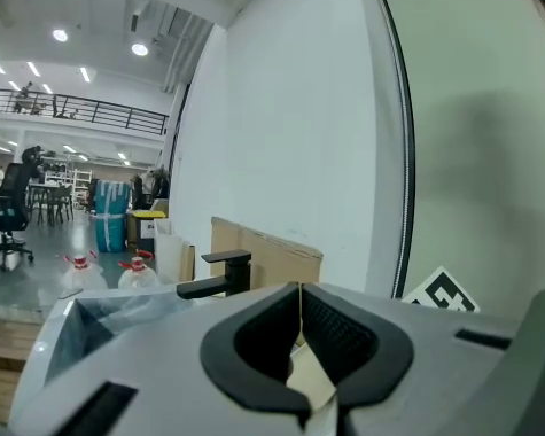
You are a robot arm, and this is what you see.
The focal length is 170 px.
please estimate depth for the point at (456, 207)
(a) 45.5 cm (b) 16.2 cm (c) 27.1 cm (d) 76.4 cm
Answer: c
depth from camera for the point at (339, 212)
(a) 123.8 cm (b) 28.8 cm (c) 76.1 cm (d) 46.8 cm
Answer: b
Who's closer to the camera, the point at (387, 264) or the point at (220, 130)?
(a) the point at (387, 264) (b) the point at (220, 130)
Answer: a
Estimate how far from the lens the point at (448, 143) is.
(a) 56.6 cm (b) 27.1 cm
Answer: b
